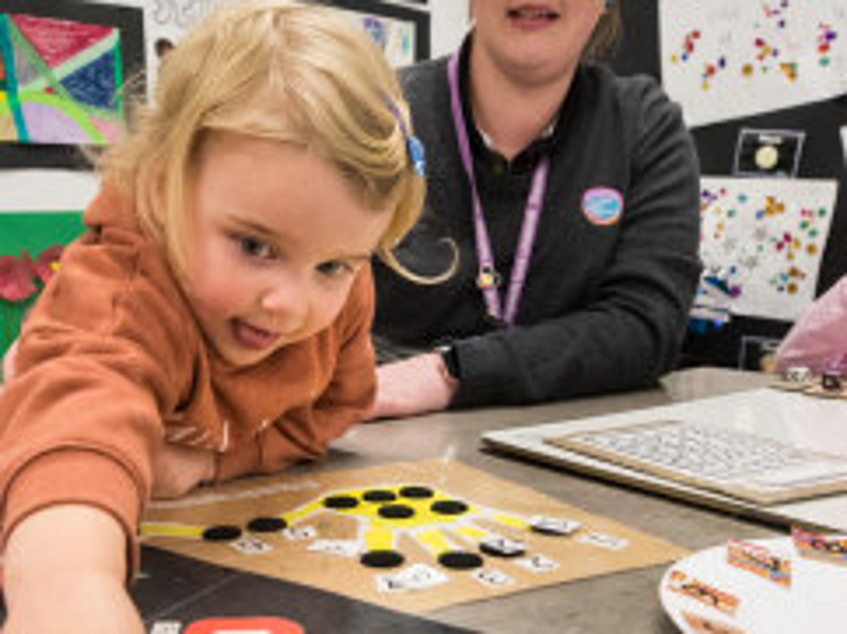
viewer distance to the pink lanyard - 118 cm
